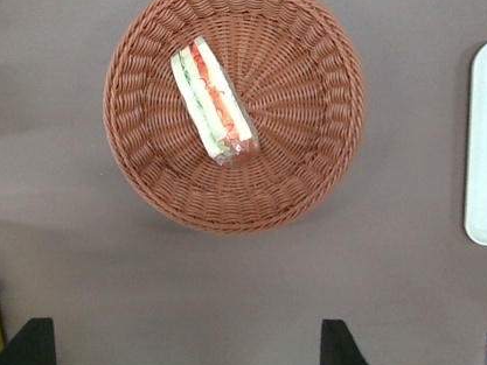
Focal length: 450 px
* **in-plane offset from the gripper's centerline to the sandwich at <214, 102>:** 0.3 cm right, 8.2 cm up
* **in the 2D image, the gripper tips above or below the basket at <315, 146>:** below
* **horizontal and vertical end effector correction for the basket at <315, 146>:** 12.5 cm right, 2.9 cm up
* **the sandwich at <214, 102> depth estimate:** 46.4 cm
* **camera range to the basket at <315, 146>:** 55.3 cm
